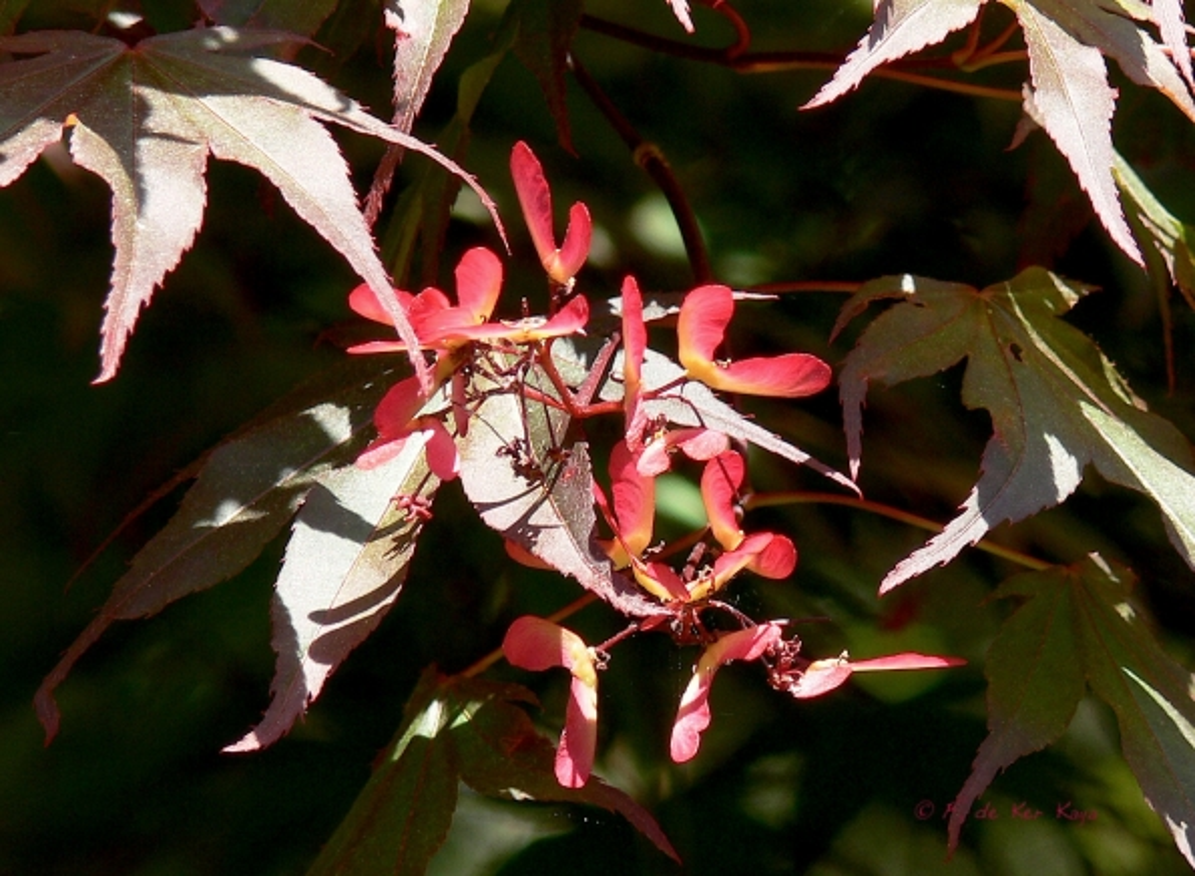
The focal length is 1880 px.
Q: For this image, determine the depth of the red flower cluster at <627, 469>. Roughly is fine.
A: Approximately 241 mm.
